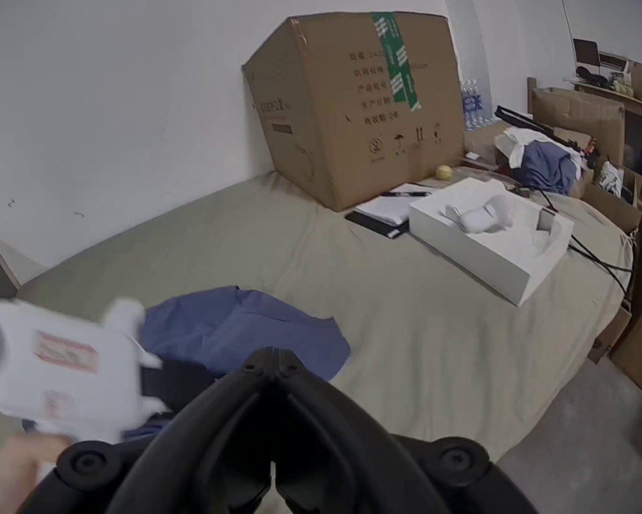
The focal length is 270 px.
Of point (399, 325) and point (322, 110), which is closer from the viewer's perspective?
point (399, 325)

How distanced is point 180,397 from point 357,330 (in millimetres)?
265

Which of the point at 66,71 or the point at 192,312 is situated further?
the point at 66,71

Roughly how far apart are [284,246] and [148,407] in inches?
18.89

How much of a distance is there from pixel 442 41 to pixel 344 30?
34.5 centimetres

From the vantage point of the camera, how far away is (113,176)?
33.26 inches

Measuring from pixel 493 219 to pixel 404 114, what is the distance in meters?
0.401

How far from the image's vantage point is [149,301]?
1.635 ft

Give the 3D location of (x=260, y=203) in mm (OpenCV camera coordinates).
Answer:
(-193, -176, 841)

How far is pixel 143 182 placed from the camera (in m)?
0.921

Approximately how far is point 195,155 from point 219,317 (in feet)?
2.779

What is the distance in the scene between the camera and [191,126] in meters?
0.915

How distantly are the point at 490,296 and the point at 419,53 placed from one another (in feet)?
2.097

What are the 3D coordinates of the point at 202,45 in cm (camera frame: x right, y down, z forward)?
(-43.6, -85.5, 77.1)

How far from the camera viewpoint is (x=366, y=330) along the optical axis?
0.372 metres

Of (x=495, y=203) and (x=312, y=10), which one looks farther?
(x=312, y=10)

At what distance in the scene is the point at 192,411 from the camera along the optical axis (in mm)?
62

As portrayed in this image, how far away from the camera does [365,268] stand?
48.2 cm

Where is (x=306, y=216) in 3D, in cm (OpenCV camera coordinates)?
(-3.7, -10.5, 69.4)

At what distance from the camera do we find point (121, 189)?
88.5 cm

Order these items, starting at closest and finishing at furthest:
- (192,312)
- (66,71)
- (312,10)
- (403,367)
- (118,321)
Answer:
(118,321), (403,367), (192,312), (66,71), (312,10)

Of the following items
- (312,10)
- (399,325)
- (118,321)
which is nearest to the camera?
(118,321)

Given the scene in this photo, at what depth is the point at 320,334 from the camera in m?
0.371
